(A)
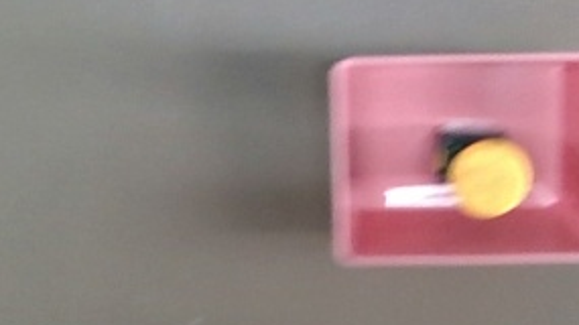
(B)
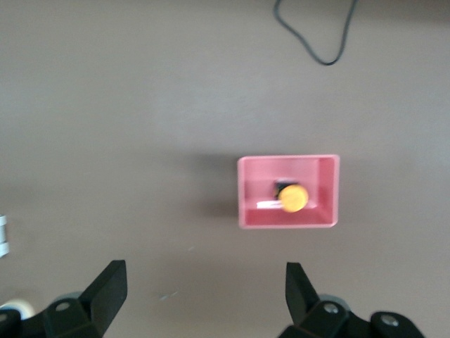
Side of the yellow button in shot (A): right.
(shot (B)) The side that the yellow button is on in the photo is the right.
